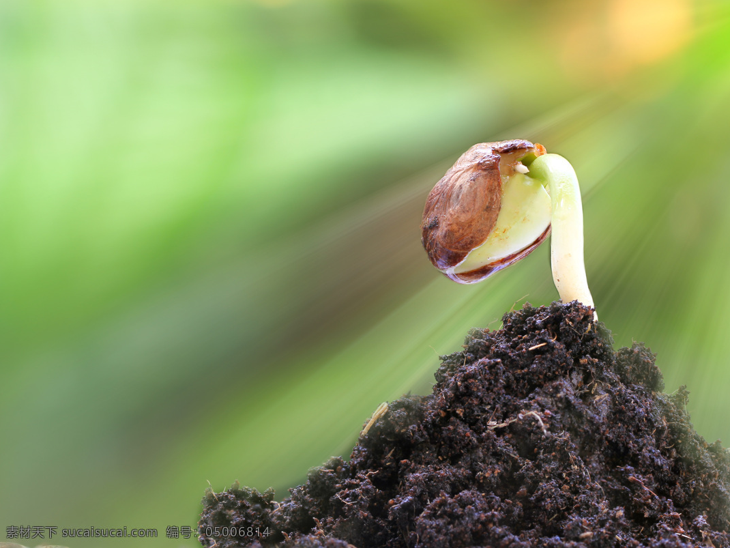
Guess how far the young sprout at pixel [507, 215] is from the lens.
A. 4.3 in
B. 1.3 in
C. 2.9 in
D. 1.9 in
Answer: C
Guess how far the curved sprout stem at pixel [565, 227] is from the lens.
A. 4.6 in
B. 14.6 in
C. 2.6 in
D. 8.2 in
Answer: C
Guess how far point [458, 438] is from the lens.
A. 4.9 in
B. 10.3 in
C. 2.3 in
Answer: C
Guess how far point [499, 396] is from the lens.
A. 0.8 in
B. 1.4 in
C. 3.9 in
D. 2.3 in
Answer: D
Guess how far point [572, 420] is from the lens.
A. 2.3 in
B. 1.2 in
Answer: A
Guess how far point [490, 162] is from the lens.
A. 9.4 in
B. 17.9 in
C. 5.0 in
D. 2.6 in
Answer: D
